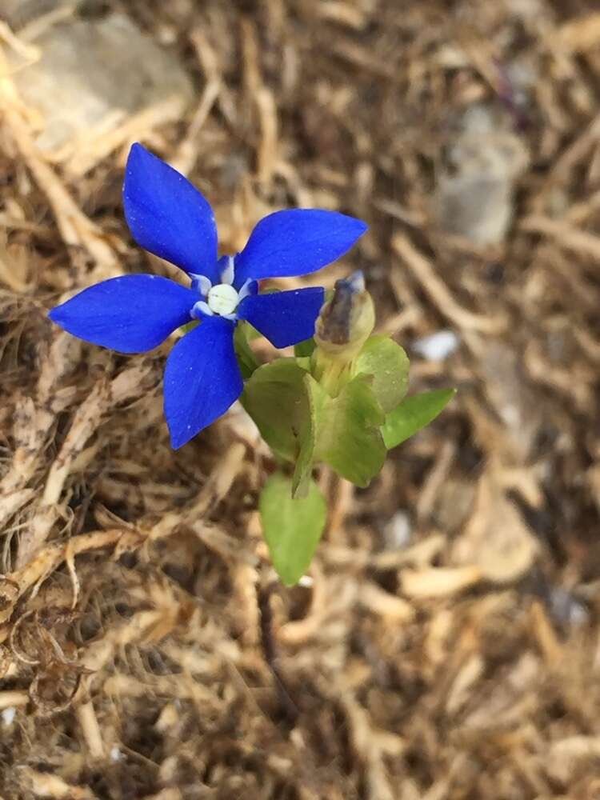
Query: Teleop here, how wide is the gray rock at (96, 77) so I can set the jaws?
Result: 1.4 cm.
Query: Of the gray rock at (96, 77) and the green leaf at (308, 435), which is a longer way from the camera?
1) the green leaf
2) the gray rock
Result: 2) the gray rock
Query: Would you mind estimating how wide the blue flower at (208, 293) is?
Result: 1.9 cm.
